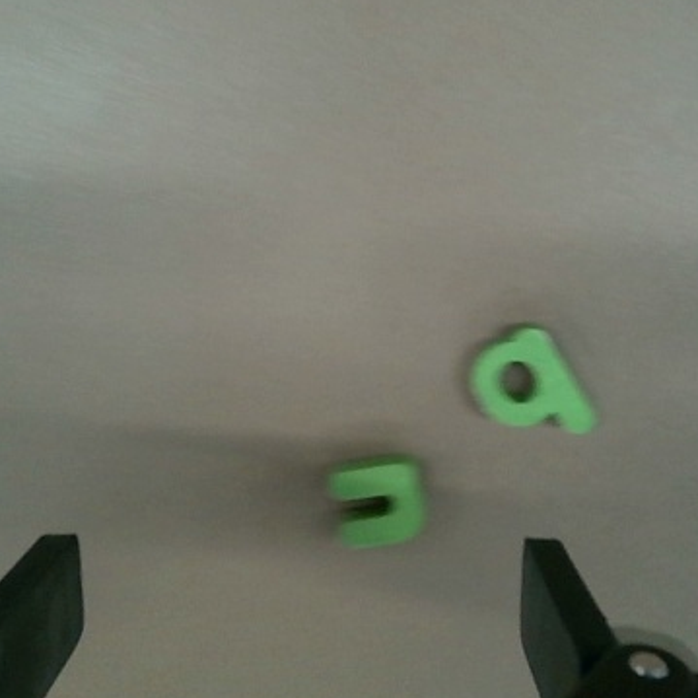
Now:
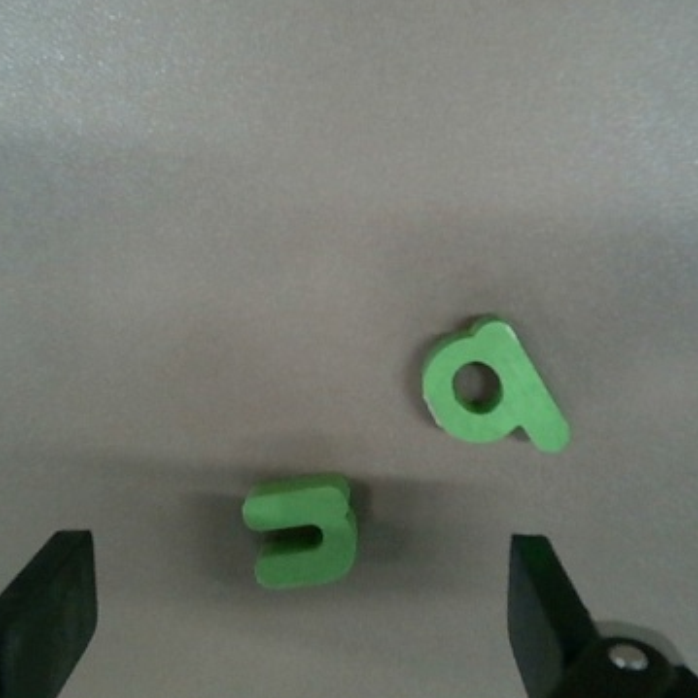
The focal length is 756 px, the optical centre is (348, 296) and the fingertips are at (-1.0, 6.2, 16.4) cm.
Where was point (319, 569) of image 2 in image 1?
[391, 532]
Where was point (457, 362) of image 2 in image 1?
[500, 362]
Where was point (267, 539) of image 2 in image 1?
[346, 508]
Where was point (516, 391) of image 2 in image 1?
[550, 385]
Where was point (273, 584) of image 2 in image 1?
[352, 545]
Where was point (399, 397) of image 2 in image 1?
[451, 390]
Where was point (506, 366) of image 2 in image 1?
[541, 365]
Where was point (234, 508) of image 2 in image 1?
[313, 479]
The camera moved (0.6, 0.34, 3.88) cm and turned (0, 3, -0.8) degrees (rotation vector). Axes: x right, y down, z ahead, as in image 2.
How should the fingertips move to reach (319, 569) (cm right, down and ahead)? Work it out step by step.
Same point in image 1: (391, 532)
Lens distortion: small
With the camera's turn undone = (391, 532) rotated by (0, -3, 0.8) degrees = (348, 532)
Disparity in y = 532 - 569 = -37 px
Pixels from centre = 532 - 296 = 236 px
Depth = (focal length × move down - pixels from centre × move ahead) / disparity = (756 × 0.34 - 236 × 3.88) / (-37) = (257.04 - 915.68) / (-37) = -658.64 / (-37) = 17.8 cm
Right of the camera = (x - centre x) × depth / focal length = (319 - 348) × 17.8 / 756 = -0.7 cm
Down from the camera = (y - centre y) × depth / focal length = (569 - 296) × 17.8 / 756 = 6.4 cm
From the fingertips = (right, down, depth) - fingertips = (-0.7, 6.4, 17.8) - (-1.0, 6.2, 16.4) = (0.3, 0.2, 1.4) cm
Would closing now pinch that exact spot? maybe
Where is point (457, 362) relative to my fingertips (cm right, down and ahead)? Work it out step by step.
Same point in image 1: (500, 362)
Lens distortion: small
With the camera's turn undone = (500, 362) rotated by (0, -3, 0.8) degrees = (458, 363)
Disparity in x = 458 - 457 = 1 px, too small to triangulate
Depth by eye ≈ 16.1 cm
Right of the camera = (x - centre x) × depth / focal length = (457 - 348) × 16.1 / 756 = 2.3 cm
Down from the camera = (y - centre y) × depth / focal length = (362 - 296) × 16.1 / 756 = 1.4 cm
From the fingertips = (right, down, depth) - fingertips = (2.3, 1.4, 16.1) - (-1.0, 6.2, 16.4) = (3.3, -4.8, -0.3) cm
Would closing now pinch that exact spot? no
